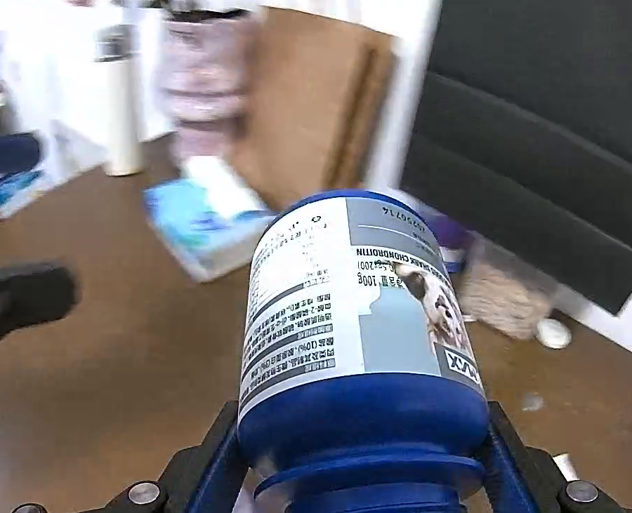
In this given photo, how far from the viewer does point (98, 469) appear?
31.5 cm

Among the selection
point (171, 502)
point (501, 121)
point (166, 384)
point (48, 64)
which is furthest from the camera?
point (48, 64)

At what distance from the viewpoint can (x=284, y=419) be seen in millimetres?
84

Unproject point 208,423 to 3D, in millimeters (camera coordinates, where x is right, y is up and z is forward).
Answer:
(-103, -151, 370)

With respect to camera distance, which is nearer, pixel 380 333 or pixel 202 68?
pixel 380 333

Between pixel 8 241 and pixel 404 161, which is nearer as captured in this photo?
pixel 404 161

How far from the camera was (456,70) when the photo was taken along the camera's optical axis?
33.9 cm

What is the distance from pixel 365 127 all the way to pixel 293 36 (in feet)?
0.51

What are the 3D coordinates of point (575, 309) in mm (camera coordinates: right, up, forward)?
(332, -64, 482)

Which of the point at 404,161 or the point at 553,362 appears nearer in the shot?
the point at 404,161

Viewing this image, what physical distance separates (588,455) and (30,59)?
1762mm

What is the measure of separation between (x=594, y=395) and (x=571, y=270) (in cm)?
22.8

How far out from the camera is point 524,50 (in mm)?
289

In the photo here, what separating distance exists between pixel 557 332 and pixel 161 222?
0.52 metres

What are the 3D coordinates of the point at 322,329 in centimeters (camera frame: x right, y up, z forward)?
(0.1, -1.6, 9.2)

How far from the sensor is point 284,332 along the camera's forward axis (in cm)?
9.7

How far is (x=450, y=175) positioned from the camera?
1.260ft

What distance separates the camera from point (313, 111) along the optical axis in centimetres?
49.7

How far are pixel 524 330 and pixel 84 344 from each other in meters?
0.49

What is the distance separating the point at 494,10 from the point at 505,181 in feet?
0.49

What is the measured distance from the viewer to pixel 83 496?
0.963 ft

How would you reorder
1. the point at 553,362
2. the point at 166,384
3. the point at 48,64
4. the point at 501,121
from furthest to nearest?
the point at 48,64 → the point at 553,362 → the point at 166,384 → the point at 501,121

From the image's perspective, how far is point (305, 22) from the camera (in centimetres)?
47.5
